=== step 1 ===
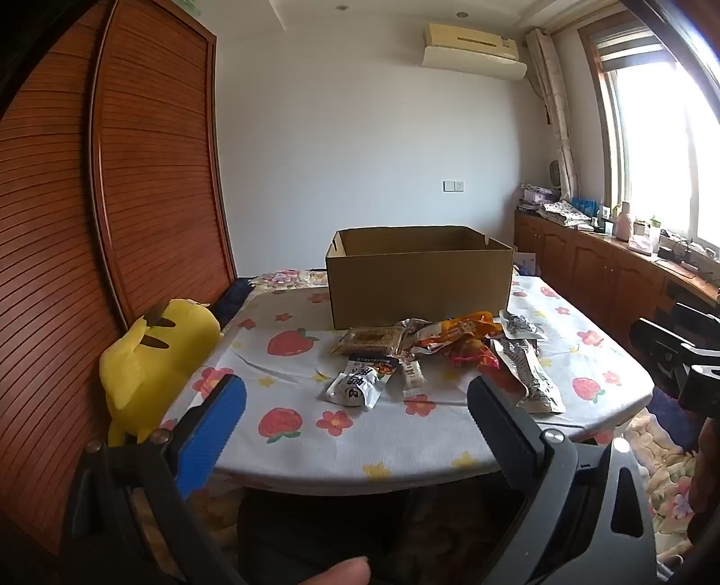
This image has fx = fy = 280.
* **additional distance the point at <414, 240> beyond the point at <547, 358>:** 291 mm
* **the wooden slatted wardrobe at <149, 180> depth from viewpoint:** 615 mm
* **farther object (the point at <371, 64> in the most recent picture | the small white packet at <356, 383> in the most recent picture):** the point at <371, 64> in the most recent picture
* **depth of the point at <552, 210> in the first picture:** 1503 mm
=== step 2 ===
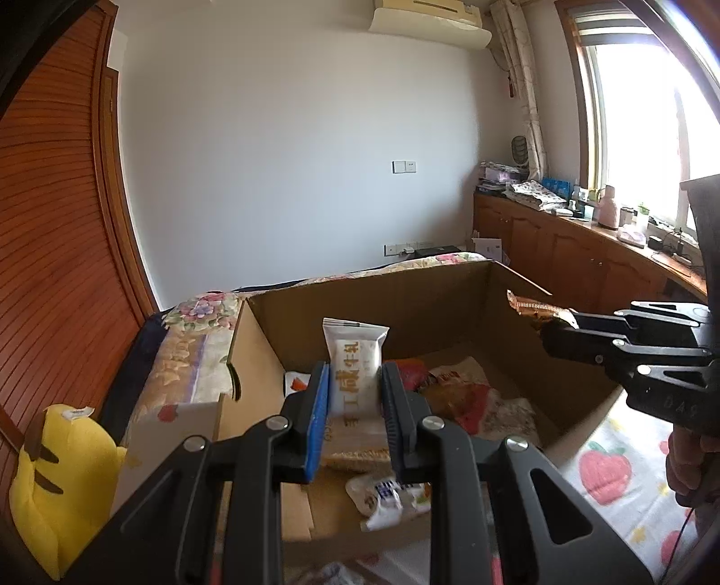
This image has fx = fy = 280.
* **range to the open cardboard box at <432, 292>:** 315 mm
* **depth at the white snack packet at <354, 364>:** 116 mm
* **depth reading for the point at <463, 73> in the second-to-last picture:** 1553 mm
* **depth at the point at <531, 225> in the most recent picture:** 1403 mm
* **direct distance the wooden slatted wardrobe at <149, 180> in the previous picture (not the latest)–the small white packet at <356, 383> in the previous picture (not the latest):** 852 mm
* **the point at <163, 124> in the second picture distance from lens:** 1174 mm
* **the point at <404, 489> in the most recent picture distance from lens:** 184 mm
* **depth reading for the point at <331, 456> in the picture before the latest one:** 225 mm
